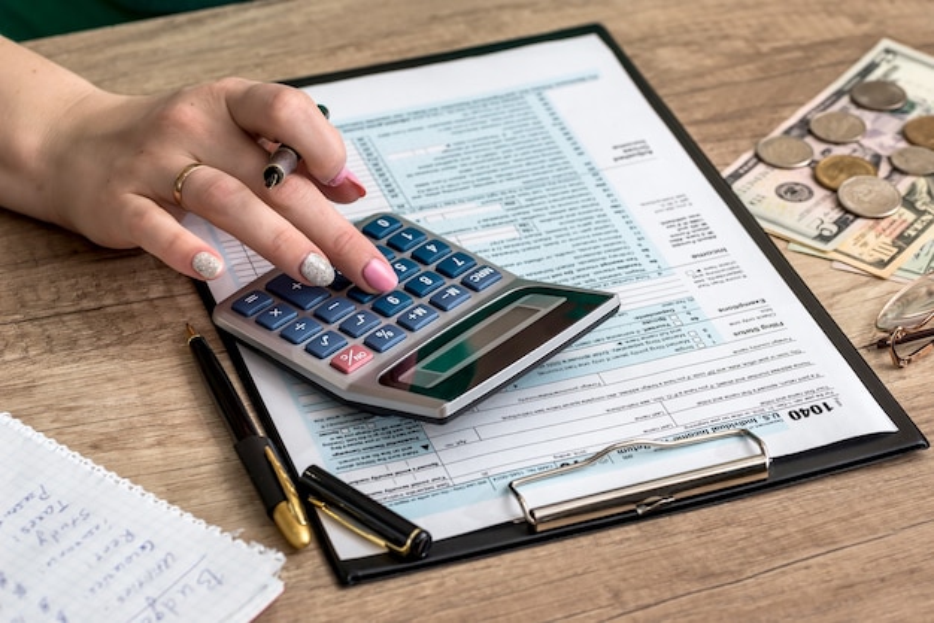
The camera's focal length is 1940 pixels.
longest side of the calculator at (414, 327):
0.16 meters
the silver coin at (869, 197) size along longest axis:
0.03 meters
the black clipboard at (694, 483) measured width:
0.24 meters
